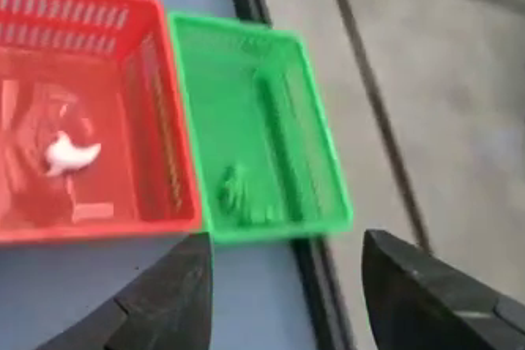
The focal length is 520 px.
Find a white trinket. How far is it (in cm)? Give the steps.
Pixel: (71, 153)
Edges: (46, 150), (88, 164)
Size in pixels = √((88 - 46)² + (164 - 150)²) = 44 px
True size ≈ 2.5 cm
Distance from the camera = focal length × true size / size in pixels = 520 × 2.5 / 44 = 29.5 cm
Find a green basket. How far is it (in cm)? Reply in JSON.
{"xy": [260, 128], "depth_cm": 40.4}
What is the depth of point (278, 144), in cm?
39.5
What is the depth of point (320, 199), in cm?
36.0
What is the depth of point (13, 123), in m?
0.303
